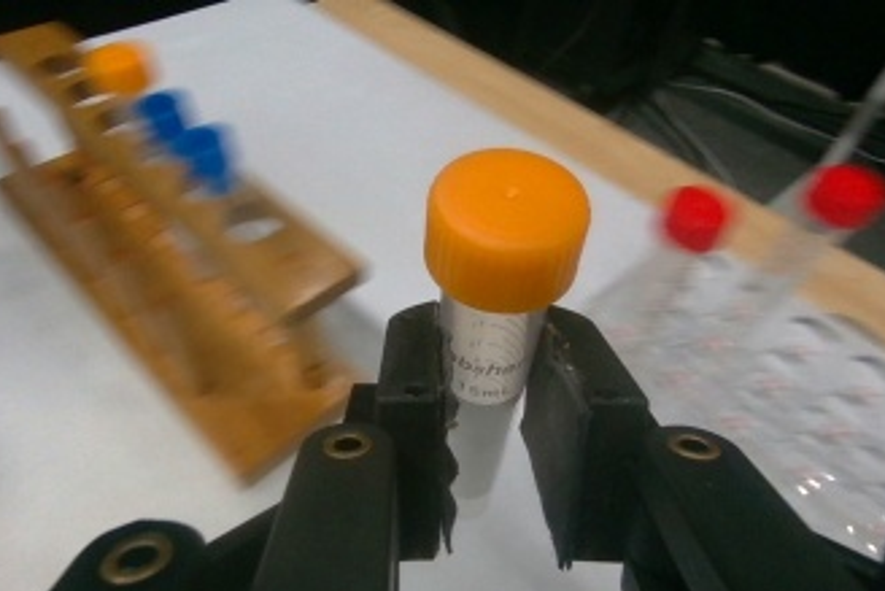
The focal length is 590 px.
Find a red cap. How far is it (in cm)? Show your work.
Position in the image: (851, 192)
Endpoints: (822, 220), (872, 170)
Size in pixels = √((872 - 822)² + (220 - 170)²) = 71 px
Physical size ≈ 2.4 cm
Distance = focal length · physical size / size in pixels = 590 · 2.4 / 71 = 19.9 cm
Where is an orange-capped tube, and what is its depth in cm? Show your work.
Position in the image: (505, 222)
Endpoints: (431, 272), (571, 282)
Size in pixels = √((571 - 431)² + (282 - 272)²) = 140 px
Physical size ≈ 1.5 cm
Distance = focal length · physical size / size in pixels = 590 · 1.5 / 140 = 6.3 cm
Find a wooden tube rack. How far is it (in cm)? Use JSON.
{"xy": [144, 257], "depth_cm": 29.9}
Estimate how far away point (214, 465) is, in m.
0.246
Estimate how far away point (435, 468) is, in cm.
7.6
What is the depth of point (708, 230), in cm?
17.3
